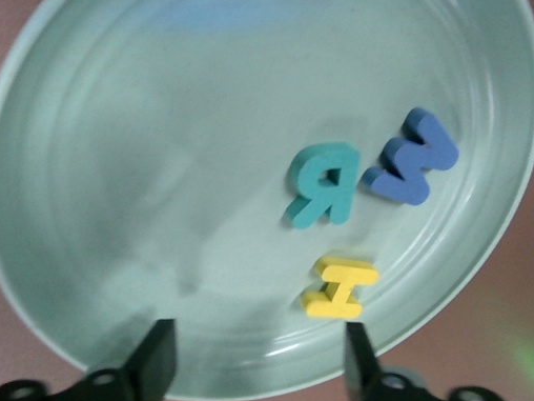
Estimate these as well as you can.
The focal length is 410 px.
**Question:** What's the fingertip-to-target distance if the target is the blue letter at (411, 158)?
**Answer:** 10 cm

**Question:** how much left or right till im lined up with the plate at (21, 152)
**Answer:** 7 cm to the left

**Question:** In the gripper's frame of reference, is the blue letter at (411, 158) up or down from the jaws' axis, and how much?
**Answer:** 8 cm up

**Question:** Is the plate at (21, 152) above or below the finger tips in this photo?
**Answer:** above

